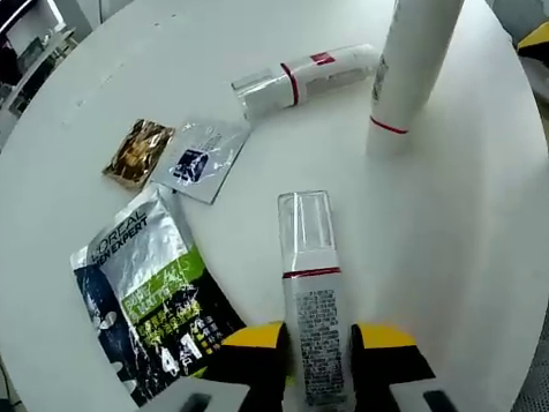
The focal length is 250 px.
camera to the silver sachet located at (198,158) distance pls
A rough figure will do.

17 centimeters

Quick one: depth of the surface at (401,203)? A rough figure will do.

14 centimeters

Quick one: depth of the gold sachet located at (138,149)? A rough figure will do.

19 centimeters

